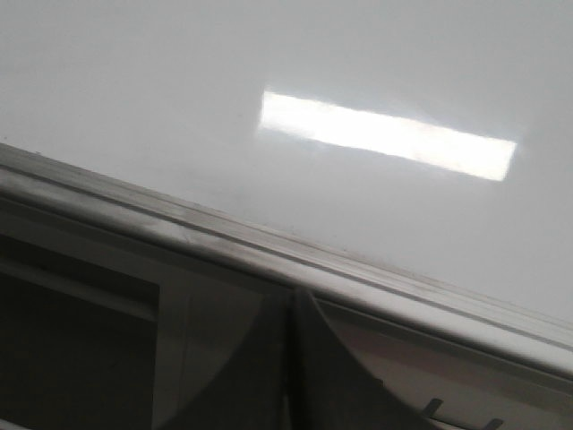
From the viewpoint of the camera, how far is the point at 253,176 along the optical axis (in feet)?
0.676

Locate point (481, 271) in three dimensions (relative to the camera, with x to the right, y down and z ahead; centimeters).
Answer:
(8.6, 3.0, 19.8)

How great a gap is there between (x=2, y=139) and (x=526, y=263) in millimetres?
245

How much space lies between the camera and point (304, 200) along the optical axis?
0.671ft

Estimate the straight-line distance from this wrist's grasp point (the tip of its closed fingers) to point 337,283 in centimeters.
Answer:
6.3

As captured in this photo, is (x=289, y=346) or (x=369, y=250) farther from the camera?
(x=369, y=250)

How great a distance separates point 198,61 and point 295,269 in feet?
0.381

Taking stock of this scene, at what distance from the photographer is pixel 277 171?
207 millimetres

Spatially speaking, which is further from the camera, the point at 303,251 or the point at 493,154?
the point at 493,154

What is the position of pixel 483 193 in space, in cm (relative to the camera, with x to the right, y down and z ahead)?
(9.1, -0.6, 20.7)

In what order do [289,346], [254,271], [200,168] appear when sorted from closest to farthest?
[289,346]
[254,271]
[200,168]

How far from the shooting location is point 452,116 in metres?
0.217

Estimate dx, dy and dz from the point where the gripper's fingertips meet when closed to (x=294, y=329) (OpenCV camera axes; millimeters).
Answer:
(0, -6, -24)

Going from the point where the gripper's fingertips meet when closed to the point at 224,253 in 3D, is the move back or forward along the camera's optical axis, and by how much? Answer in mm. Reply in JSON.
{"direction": "forward", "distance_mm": 63}

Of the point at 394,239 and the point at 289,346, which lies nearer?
the point at 289,346

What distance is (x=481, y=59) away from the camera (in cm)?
22.4

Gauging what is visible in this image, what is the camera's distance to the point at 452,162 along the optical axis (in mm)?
211

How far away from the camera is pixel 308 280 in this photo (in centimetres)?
17.8

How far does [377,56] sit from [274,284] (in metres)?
0.126

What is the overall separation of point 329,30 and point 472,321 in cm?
15.4

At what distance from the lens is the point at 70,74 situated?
21.4cm

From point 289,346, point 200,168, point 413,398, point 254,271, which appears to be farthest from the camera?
point 413,398

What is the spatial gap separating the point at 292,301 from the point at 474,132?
0.152m

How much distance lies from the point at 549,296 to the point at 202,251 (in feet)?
0.504

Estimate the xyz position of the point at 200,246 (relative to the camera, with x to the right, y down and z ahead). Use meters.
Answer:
(-0.037, 0.017, 0.180)

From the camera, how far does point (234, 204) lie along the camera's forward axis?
0.201 meters

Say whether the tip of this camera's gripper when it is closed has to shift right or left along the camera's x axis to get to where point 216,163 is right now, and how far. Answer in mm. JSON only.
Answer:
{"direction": "left", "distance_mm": 36}
